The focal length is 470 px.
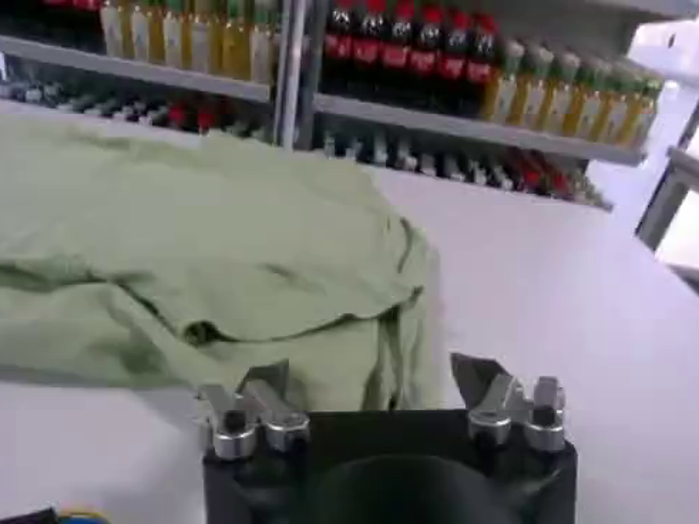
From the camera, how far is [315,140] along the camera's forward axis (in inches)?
54.29

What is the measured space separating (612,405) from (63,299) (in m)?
0.316

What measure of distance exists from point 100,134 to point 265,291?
329 mm

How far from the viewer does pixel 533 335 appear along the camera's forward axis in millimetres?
317

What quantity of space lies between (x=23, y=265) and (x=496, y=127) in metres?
1.143

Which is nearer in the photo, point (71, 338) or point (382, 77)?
point (71, 338)

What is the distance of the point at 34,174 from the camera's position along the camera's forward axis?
40.8 cm

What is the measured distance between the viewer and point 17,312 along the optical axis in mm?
250

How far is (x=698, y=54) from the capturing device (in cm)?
153.3

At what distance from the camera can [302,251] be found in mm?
354

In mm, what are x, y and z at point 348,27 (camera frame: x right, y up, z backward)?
(-3, 572, -1162)

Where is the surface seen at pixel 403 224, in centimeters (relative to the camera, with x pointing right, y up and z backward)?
(4.8, 3.3, -41.3)

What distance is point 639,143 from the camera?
1235 mm

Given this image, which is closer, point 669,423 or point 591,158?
point 669,423

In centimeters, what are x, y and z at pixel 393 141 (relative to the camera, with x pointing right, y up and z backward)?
(13.4, 36.3, -143.3)

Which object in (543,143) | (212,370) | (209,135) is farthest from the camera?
(543,143)

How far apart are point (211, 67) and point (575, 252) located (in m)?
1.069

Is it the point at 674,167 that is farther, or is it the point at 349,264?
the point at 674,167

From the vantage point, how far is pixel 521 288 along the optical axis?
0.370 m

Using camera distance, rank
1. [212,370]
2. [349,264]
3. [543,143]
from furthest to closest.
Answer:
1. [543,143]
2. [349,264]
3. [212,370]

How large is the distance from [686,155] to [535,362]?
102.8 cm

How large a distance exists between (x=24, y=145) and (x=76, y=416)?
14.22 inches

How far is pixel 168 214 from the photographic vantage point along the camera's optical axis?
1.233ft
